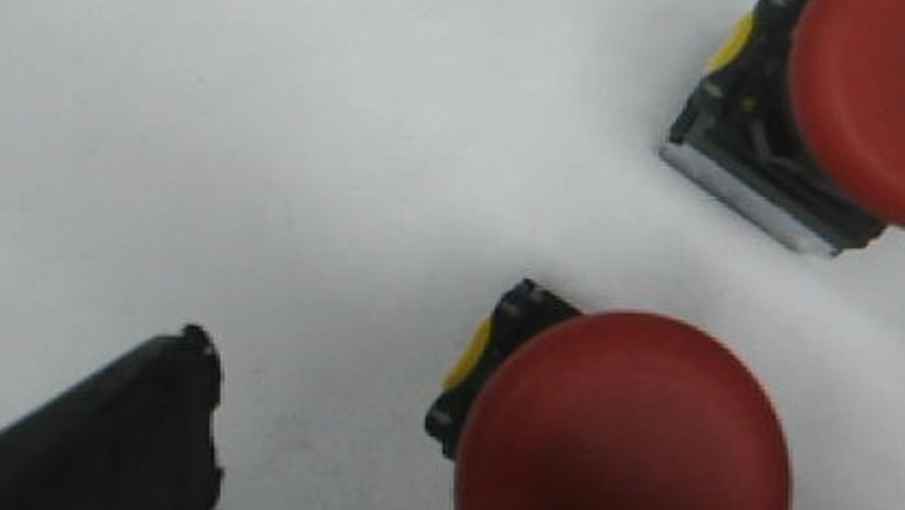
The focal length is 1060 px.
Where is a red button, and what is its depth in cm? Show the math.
Location: (625, 472)
Edges: (456, 488), (789, 488)
Size in pixels = 789 - 456 = 333 px
Actual size ≈ 3.8 cm
Distance = focal length · actual size / size in pixels = 1060 · 3.8 / 333 = 12.1 cm
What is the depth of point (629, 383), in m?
0.120
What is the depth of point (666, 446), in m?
0.120
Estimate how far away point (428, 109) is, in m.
0.196
